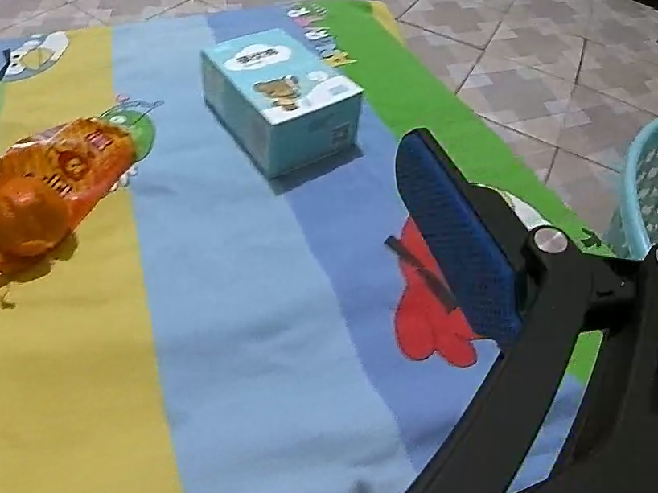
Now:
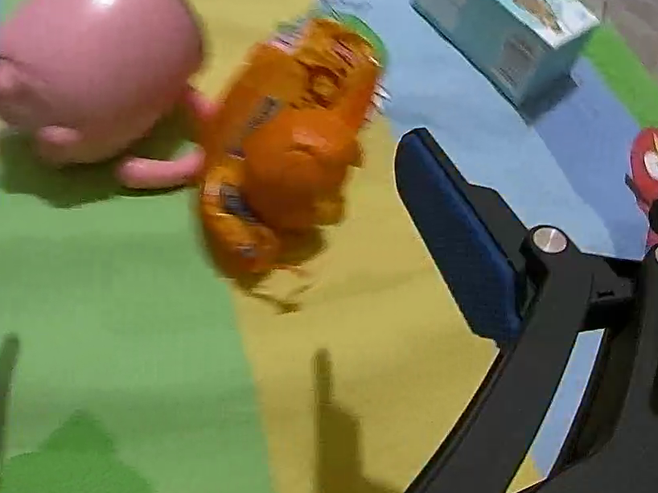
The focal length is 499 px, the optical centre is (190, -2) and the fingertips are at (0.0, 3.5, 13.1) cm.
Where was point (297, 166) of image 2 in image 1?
[1, 210]
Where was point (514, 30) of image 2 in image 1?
[250, 113]
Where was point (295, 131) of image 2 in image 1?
[7, 190]
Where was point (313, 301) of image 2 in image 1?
[25, 304]
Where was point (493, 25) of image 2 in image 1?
[240, 110]
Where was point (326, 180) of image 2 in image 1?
[22, 221]
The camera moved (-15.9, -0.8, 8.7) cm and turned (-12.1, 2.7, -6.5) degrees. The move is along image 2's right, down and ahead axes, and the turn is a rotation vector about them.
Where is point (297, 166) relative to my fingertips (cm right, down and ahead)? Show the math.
In image 1: (1, 210)
Lens distortion: too large to triangulate
Estimated depth ≈ 15.9 cm
Right of the camera ≈ 3.6 cm
Down from the camera ≈ 5.7 cm
From the fingertips = (right, down, depth) - fingertips = (3.6, 5.7, 15.9) - (0.0, 3.5, 13.1) = (3.6, 2.2, 2.8) cm
Between the fingers? no
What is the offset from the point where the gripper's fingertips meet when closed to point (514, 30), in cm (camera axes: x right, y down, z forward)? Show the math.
In image 1: (250, 113)
Lens distortion: too large to triangulate
Estimated depth ≈ 23.1 cm
Right of the camera ≈ 17.8 cm
Down from the camera ≈ 1.8 cm
From the fingertips = (right, down, depth) - fingertips = (17.8, 1.8, 23.1) - (0.0, 3.5, 13.1) = (17.8, -1.7, 10.0) cm
Between the fingers? no
